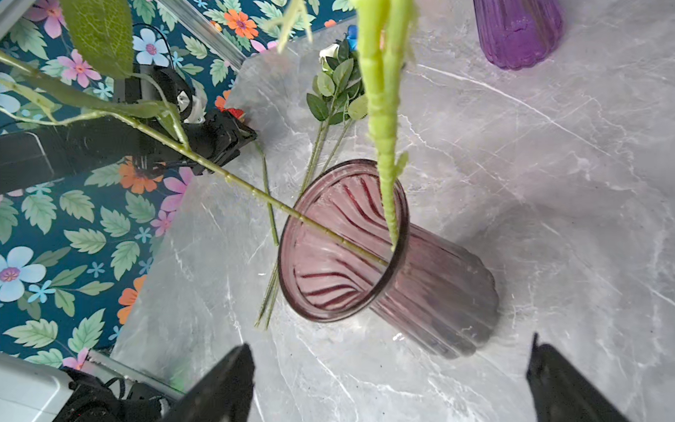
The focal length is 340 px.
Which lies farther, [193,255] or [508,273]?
[193,255]

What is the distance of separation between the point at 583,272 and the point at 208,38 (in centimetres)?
100.1

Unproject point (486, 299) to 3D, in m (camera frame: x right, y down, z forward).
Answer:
(0.140, 0.077, 0.303)

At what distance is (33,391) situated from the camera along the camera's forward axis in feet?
1.44

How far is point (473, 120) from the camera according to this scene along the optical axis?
16.68 inches

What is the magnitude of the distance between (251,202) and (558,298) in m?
0.53

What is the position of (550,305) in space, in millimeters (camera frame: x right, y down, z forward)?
(203, 85, 302)

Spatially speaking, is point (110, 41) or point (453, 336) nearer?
point (110, 41)

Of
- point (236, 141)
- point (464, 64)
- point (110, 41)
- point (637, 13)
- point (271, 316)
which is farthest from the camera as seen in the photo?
point (236, 141)

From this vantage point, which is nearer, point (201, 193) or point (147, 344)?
point (147, 344)

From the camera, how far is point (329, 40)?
735mm

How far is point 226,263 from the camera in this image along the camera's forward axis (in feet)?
2.11

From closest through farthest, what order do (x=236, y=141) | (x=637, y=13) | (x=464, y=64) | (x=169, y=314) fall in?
(x=637, y=13) < (x=464, y=64) < (x=236, y=141) < (x=169, y=314)

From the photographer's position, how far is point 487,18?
370mm

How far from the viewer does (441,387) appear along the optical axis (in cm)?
34.3

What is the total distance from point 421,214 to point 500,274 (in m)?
0.12

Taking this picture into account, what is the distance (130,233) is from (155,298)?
0.19 metres

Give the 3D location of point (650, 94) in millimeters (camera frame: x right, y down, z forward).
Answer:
(333, -114, 298)

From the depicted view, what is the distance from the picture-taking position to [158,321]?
2.295 ft

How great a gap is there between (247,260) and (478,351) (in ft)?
1.33

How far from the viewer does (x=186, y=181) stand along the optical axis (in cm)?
93.4

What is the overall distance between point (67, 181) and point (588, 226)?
0.91m

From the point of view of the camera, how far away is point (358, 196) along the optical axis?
0.795 feet
